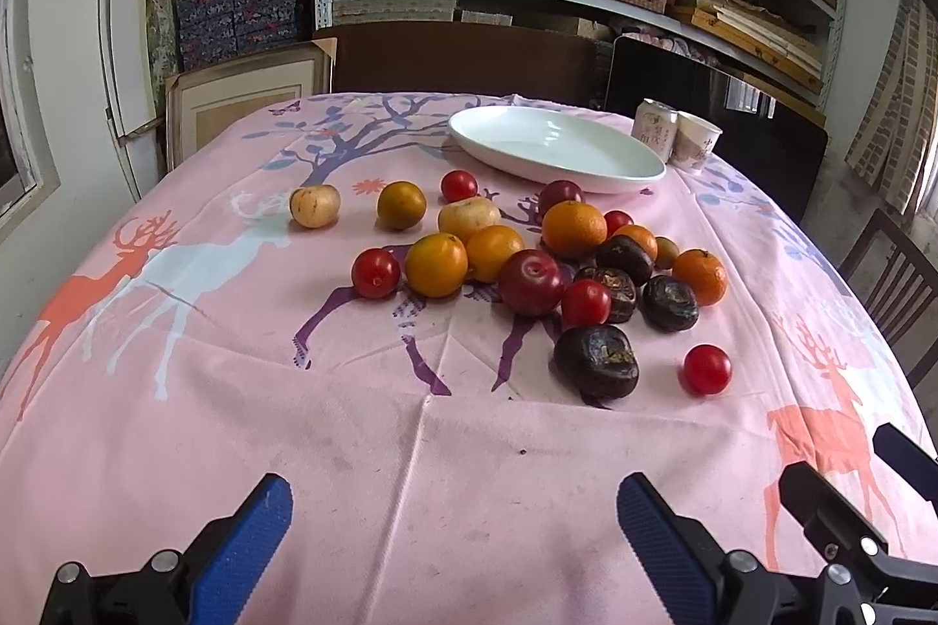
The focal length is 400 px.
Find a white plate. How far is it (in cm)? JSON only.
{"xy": [533, 143], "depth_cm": 43.3}
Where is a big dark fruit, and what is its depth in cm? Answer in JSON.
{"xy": [594, 357], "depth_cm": 19.0}
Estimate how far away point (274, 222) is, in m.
0.29
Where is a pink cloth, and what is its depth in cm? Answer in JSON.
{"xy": [454, 611], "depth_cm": 12.9}
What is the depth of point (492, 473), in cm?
16.6
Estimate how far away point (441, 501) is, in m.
0.16
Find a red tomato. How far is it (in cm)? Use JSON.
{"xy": [375, 269], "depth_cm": 22.2}
